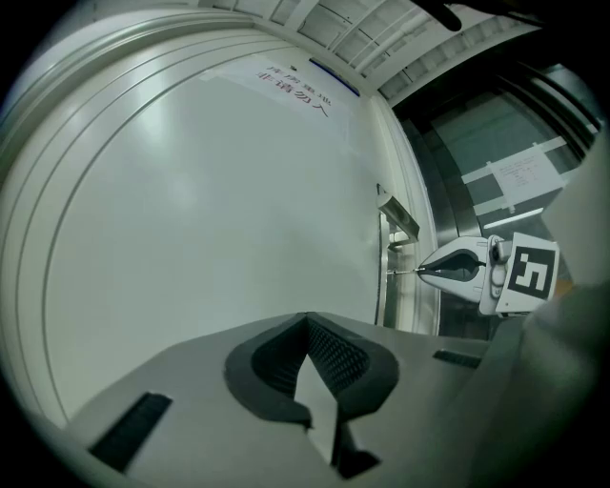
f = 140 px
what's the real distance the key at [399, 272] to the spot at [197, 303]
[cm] 31.5 centimeters.
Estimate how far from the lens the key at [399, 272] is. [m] 0.250 meters.
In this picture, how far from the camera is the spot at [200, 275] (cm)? 10.6 centimeters.
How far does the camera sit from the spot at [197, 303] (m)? 0.100 meters.
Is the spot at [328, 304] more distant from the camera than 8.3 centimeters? Yes.
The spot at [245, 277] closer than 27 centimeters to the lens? Yes.
